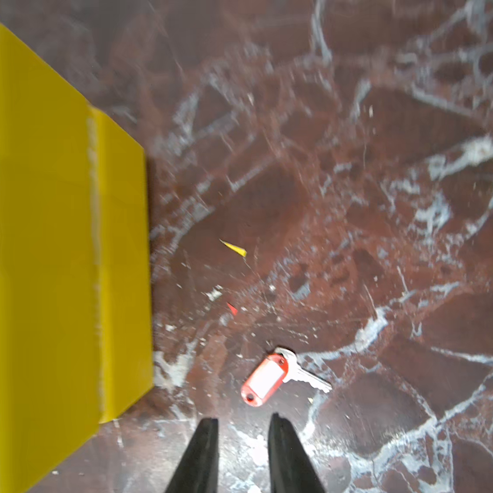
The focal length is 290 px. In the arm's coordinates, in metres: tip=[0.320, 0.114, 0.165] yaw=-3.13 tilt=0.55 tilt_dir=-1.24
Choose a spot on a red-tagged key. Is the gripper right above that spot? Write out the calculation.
Red-tagged key: pixel (267, 376)
Going straight down, the gripper lands at: (279, 338)
Error right in the picture ≈ -0.009 m
Error up in the picture ≈ -0.029 m
Picture right, in the arm's axes = (cos(yaw), sin(yaw)) = (cos(-3.13), sin(-3.13)) = (-1.000, -0.012)
Picture up, in the arm's axes = (-sin(yaw), cos(yaw)) = (0.012, -1.000)
Move = error right × picture right + error up × picture up = -0.009 × (-1.000, -0.012) + (-0.029) × (0.012, -1.000) = (0.009, 0.029) m
Goal = tip + move = (0.320, 0.114) + (0.009, 0.029) = (0.329, 0.143) m
Distance to move = √(0.009² + 0.029²) = 0.030 m
Lined up (within 0.02 m)? 0.030 ≥ 0.02, so no
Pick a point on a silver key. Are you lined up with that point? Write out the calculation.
Silver key: pixel (296, 374)
Going straight down, the gripper lands at: (279, 338)
Error right in the picture ≈ 0.015 m
Error up in the picture ≈ -0.027 m
Picture right, in the arm's axes = (cos(yaw), sin(yaw)) = (cos(-3.13), sin(-3.13)) = (-1.000, -0.012)
Picture up, in the arm's axes = (-sin(yaw), cos(yaw)) = (0.012, -1.000)
Move = error right × picture right + error up × picture up = 0.015 × (-1.000, -0.012) + (-0.027) × (0.012, -1.000) = (-0.015, 0.027) m
Goal = tip + move = (0.320, 0.114) + (-0.015, 0.027) = (0.305, 0.141) m
Distance to move = √((-0.015)² + 0.027²) = 0.031 m
Lined up (within 0.02 m)? 0.031 ≥ 0.02, so no
